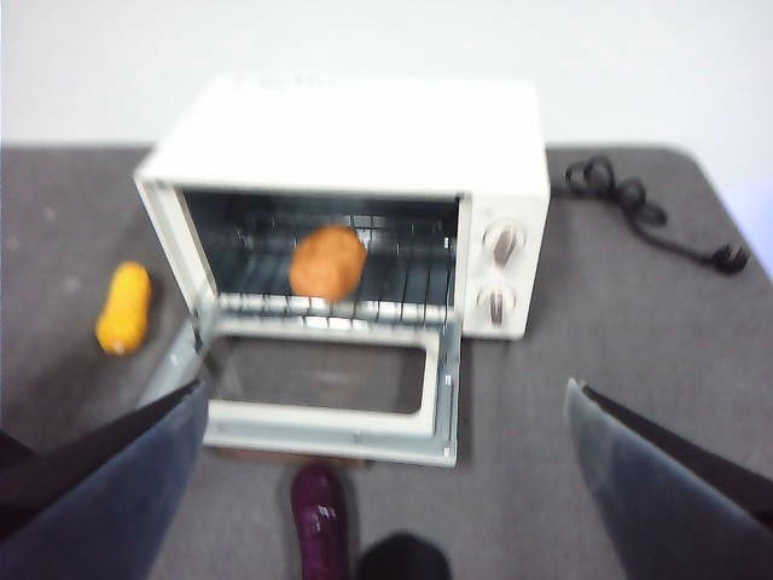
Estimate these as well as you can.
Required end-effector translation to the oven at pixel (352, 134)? 4.2 cm to the left, then 2.1 cm up, then 43.3 cm forward
